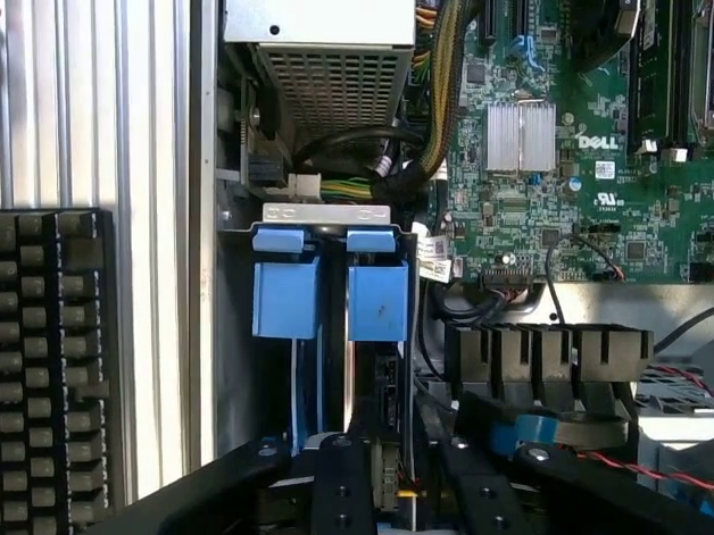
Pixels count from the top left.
Prompt: I'd like to know which is nearer the camera: the disk seen at 379,300 or the surface at 483,344.
Response: The nearer one is the disk seen at 379,300.

Prompt: How far away does the surface at 397,138 sit from the point where this was shot?
Response: Roughly 21.6 cm from the viewpoint.

Prompt: From this vantage point, how far off is the keyboard seen at 51,372?
Response: I'd say 28.3 cm.

Prompt: camera to the surface at 200,169 longer than camera to the surface at 105,311? (Y/N)
Response: N

Prompt: Depth reading at the surface at 263,43?
Response: Roughly 14.7 cm.

Prompt: Tell me if the surface at 123,77 is beyond 20 cm from the camera. (Y/N)
Response: Y

